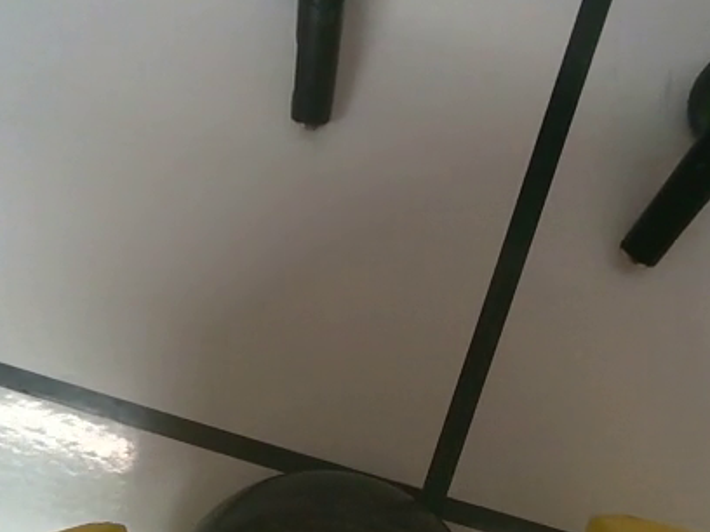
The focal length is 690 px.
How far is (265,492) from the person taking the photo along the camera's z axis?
0.10 meters

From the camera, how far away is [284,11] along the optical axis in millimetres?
99

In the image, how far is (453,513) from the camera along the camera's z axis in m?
0.11

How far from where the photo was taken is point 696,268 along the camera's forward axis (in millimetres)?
101

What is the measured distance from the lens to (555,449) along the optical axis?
0.344 ft

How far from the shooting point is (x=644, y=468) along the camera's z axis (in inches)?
4.11

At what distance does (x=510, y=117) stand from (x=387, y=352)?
0.04 metres

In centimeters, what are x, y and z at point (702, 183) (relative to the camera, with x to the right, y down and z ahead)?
(4.5, -1.1, 9.1)

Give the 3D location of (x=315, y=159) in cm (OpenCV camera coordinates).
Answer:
(-0.6, -1.6, 10.2)

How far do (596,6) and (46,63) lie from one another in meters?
0.08

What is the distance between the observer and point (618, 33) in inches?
3.85

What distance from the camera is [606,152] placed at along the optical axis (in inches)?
3.92

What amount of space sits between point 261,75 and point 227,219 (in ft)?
0.07

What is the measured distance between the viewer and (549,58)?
0.10 metres

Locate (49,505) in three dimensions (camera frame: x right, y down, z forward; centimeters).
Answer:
(-5.1, 4.0, 11.0)

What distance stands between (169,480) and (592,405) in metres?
0.07
